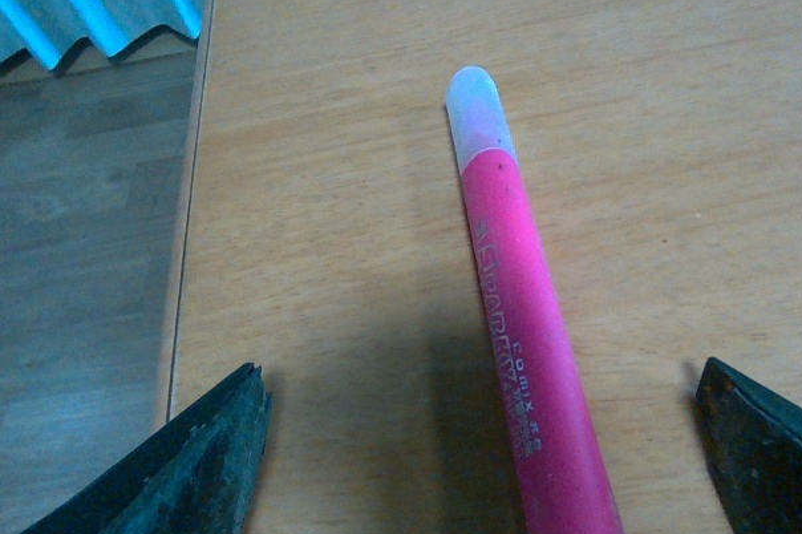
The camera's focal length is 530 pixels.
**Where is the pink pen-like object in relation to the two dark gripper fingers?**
Between them

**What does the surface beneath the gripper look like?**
Light brown wood grain

**Q: fingertip offset to the marker at pixel (530, 339) in gripper frame?**
right by 1.2 centimeters, up by 0.8 centimeters and forward by 0.6 centimeters

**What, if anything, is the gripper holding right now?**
The gripper is not holding anything.

